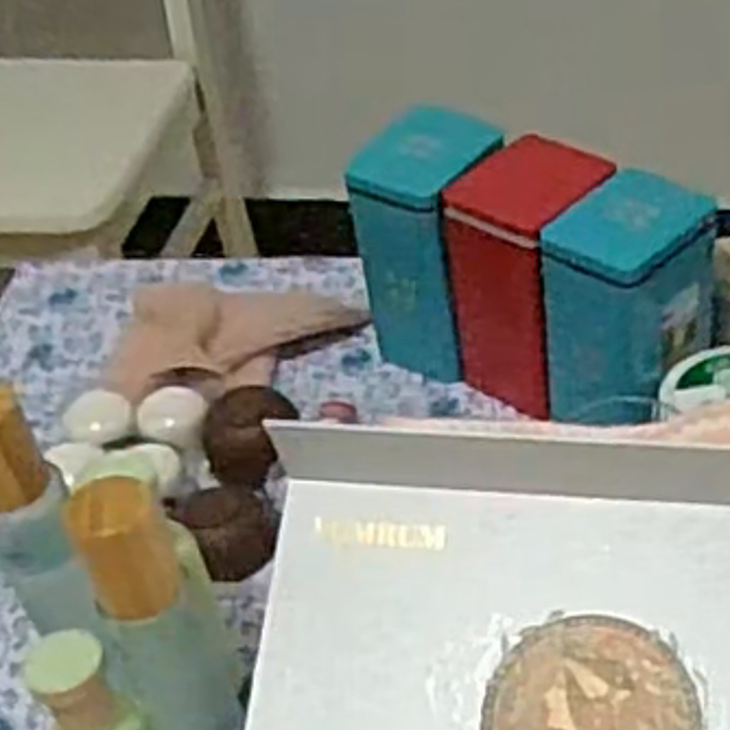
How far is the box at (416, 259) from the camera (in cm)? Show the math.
Opposite edges: (434, 106), (388, 363)
True size ≈ 16.2 cm
Apparent size = √((434 − 388)² + (363 − 106)²) = 261 px
Focal length ≈ 1260 px
Distance = focal length × true size ÷ apparent size = 1260 × 16.2 ÷ 261 = 78.2 cm
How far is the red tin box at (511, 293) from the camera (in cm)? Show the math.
Opposite edges: (541, 136), (474, 387)
True size ≈ 15.5 cm
Apparent size = √((541 − 474)² + (387 − 136)²) = 260 px
Distance = focal length × true size ÷ apparent size = 1260 × 15.5 ÷ 260 = 75.1 cm
